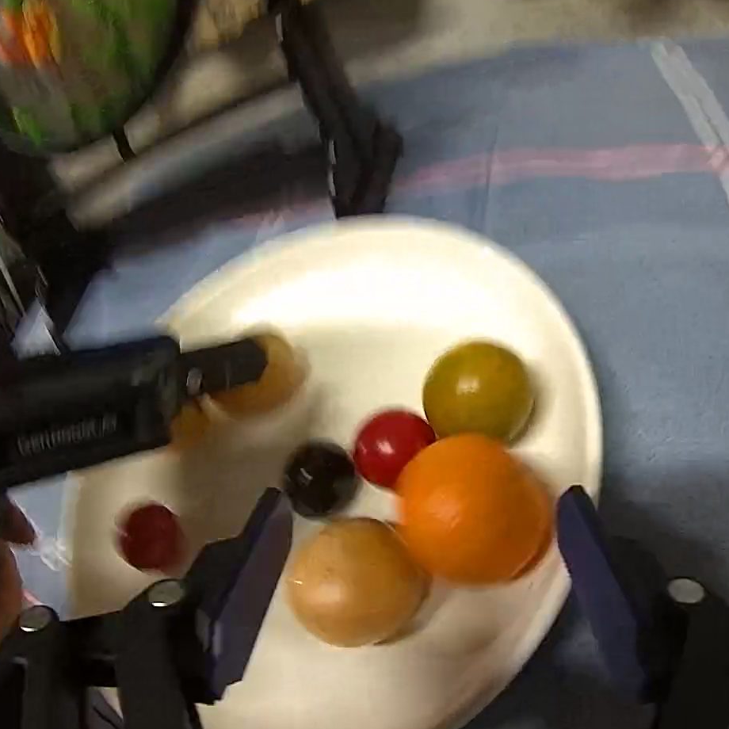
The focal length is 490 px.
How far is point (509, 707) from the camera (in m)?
0.129
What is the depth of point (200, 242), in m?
0.369
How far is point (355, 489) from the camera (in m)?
0.183
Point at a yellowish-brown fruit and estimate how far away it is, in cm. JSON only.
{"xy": [356, 585], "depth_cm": 13.7}
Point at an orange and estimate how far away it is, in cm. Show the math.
Position in the image: (475, 513)
Edges: (409, 551), (533, 474)
Apparent size = √((533 − 409)² + (551 − 474)²) = 146 px
Real size ≈ 4.2 cm
Depth = focal length × real size / apparent size = 490 × 4.2 / 146 = 14.1 cm
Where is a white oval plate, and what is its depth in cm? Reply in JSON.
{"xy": [374, 298], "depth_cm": 23.4}
